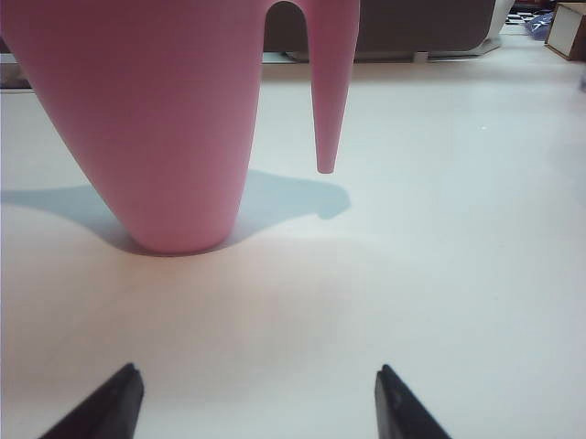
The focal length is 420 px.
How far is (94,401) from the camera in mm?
81

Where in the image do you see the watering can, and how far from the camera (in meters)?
[157,120], 0.219 meters

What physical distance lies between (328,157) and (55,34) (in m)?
0.186

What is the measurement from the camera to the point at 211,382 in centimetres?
23.4

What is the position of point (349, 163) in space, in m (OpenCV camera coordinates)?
(0.054, -0.058, 0.439)

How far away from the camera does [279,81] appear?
657 millimetres

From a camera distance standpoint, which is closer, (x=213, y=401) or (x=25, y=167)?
(x=213, y=401)

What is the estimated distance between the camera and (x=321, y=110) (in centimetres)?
28.4

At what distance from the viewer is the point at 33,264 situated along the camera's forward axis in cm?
31.6

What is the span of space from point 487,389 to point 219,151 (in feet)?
0.669

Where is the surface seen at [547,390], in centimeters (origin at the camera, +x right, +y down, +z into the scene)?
(13.6, 9.4, 22.7)

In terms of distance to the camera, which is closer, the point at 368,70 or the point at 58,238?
the point at 58,238

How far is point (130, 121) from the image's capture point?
0.217 metres

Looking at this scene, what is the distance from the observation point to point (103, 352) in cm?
25.1

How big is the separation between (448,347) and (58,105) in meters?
0.256

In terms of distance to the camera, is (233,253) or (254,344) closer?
(254,344)

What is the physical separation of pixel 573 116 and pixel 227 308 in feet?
1.674

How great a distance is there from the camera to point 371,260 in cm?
31.5
